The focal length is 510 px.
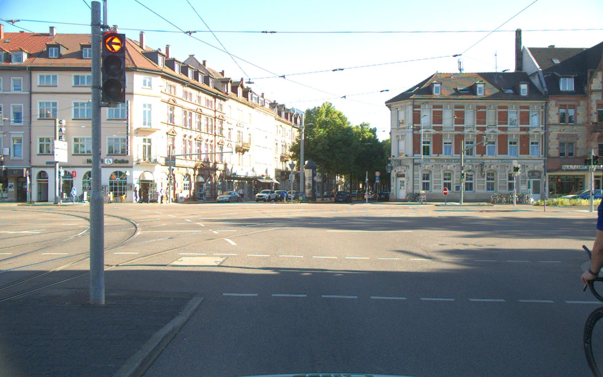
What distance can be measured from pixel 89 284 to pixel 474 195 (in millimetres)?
55086

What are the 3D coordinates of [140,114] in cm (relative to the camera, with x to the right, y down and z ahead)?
(-1878, -766, 5731)

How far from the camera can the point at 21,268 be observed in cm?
882

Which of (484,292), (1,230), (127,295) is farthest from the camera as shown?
(1,230)

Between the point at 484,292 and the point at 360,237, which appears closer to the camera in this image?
the point at 484,292

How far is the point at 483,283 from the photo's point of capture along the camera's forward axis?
8.24m

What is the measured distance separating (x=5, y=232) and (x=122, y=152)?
43793 millimetres

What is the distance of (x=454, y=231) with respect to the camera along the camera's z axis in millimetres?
17125

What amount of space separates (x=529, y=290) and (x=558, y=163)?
56.8 metres

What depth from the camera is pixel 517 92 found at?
193 ft

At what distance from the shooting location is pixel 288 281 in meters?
7.96

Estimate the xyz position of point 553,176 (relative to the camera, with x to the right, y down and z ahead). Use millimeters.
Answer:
(30958, -1110, 63463)

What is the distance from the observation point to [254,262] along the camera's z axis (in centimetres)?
970

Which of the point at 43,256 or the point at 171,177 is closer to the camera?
the point at 43,256

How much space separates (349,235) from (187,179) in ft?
175

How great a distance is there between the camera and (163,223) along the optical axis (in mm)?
19528

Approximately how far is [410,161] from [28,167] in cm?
4309

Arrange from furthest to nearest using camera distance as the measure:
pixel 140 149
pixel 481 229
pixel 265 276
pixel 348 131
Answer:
pixel 348 131
pixel 140 149
pixel 481 229
pixel 265 276

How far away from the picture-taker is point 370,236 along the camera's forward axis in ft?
50.1

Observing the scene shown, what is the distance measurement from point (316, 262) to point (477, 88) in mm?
53594

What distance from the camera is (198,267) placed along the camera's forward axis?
881 centimetres

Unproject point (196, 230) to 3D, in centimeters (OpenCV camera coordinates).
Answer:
(-356, 138, 1639)

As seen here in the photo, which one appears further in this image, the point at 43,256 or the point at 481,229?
the point at 481,229
